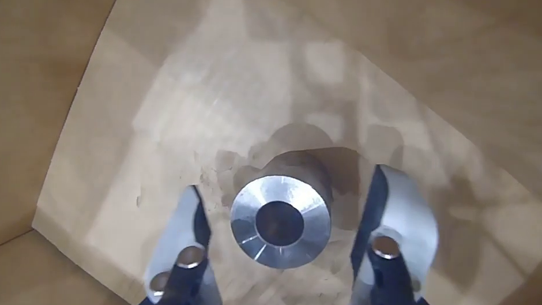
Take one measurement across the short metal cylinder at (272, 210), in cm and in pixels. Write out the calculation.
True span: about 3.5 cm
Edges: (231, 210), (330, 210)
Span in pixels = 330 - 231 = 99 px
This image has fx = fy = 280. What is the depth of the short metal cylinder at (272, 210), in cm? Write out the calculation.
Distance from the camera = focal length * true span / span in pixels = 280 * 3.5 / 99 = 9.9 cm
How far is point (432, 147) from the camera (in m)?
0.136
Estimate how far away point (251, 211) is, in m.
0.100
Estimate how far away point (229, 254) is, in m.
0.175
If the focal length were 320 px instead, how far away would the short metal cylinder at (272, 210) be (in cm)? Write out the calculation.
Distance from the camera = focal length * true span / span in pixels = 320 * 3.5 / 99 = 11.3 cm
